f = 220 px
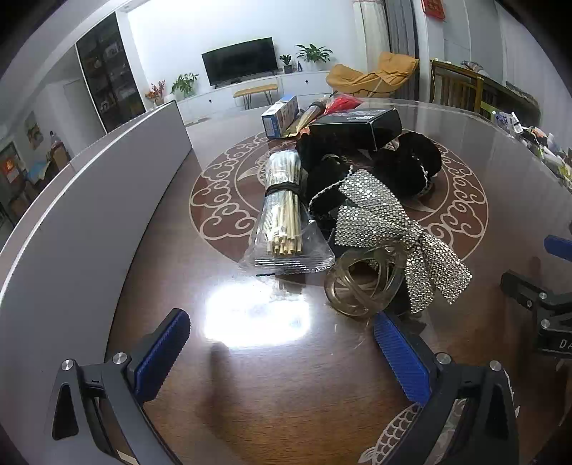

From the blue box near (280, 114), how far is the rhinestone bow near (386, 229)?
Roughly 29.0 cm in a straight line.
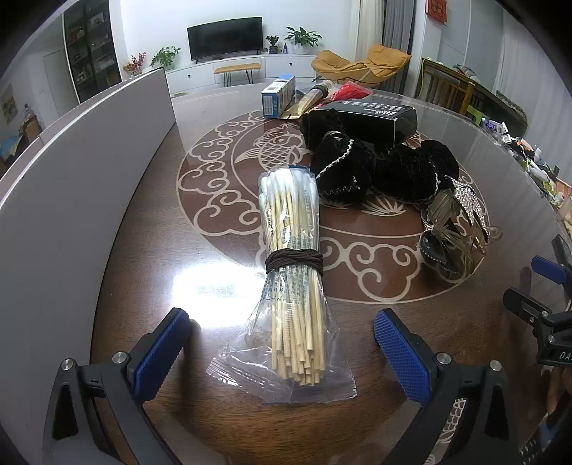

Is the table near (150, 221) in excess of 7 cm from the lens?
yes
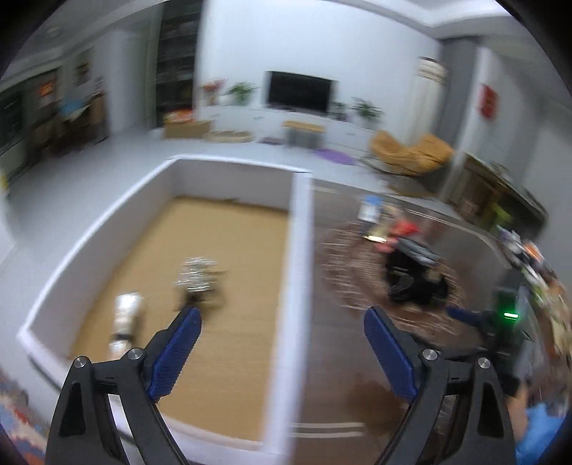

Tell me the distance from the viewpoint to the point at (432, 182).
220.0 cm.
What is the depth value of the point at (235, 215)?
Its depth is about 51.3 cm.
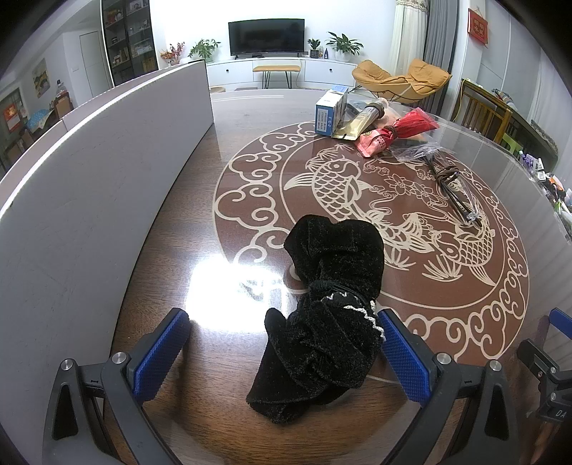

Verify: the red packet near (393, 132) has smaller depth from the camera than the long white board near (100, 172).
no
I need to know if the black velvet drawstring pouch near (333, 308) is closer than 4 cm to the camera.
no
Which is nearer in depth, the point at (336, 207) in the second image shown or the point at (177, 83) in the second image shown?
Closer: the point at (336, 207) in the second image shown
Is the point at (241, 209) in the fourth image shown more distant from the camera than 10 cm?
yes
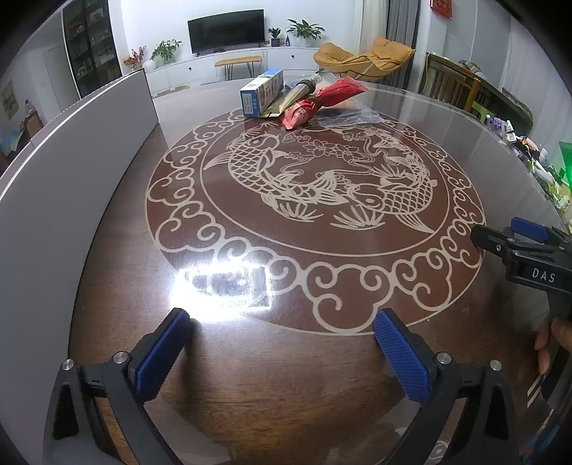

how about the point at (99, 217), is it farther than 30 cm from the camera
no
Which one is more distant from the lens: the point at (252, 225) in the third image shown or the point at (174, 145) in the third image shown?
I'd go with the point at (174, 145) in the third image shown.
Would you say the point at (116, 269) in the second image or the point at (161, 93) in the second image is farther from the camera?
The point at (161, 93) in the second image lies farther out.
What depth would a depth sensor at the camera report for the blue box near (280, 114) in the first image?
Estimated at 30.6 cm.
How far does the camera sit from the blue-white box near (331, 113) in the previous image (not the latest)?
Looks like 21.3 cm.
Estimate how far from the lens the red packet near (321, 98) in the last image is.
I'd say 21.6 cm.
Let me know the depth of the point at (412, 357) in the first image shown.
Looks like 6.5 cm.
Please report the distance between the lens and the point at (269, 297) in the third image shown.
Looks like 36.3 cm.
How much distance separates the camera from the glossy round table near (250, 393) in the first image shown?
Roughly 10.7 cm.
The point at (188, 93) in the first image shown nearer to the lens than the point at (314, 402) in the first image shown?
no
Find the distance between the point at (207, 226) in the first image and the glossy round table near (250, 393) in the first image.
Around 15.3 cm, point to point.
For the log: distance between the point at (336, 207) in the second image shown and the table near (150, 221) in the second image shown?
14.9 cm or so.
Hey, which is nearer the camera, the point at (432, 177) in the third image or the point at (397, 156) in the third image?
Closer: the point at (397, 156) in the third image
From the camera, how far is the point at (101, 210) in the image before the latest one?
Roughly 9.4 cm.
